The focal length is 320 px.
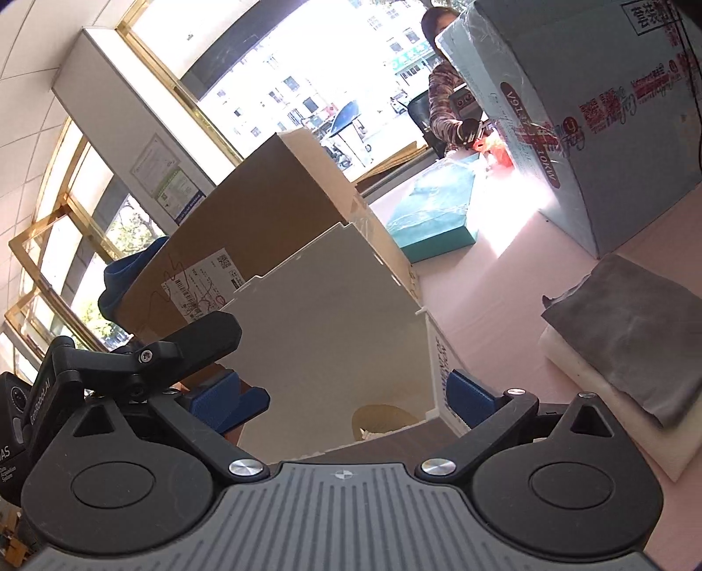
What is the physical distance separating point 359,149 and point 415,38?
4.824 ft

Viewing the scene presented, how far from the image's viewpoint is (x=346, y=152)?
3464 millimetres

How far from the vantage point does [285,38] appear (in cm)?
265.0

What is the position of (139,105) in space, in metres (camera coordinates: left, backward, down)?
(1.129, -1.359, -1.059)

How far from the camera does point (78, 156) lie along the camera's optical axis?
6.259ft

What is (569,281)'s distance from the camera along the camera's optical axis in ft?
0.950

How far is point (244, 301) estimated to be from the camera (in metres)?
0.278

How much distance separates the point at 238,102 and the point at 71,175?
6.362ft

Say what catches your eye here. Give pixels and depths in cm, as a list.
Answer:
- white bin [334,316]: 28.2 cm
- pale pink tabletop [505,308]: 33.5 cm

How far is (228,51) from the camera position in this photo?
8.661 ft

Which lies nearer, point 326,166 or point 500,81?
point 500,81

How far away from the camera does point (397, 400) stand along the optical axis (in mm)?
327

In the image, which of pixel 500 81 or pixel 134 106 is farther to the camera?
pixel 134 106

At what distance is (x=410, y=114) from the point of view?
1.405 m

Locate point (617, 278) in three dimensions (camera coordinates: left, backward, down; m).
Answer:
(-0.250, -0.217, -0.014)

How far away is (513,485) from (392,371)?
0.268 m

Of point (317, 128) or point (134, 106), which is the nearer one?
point (134, 106)
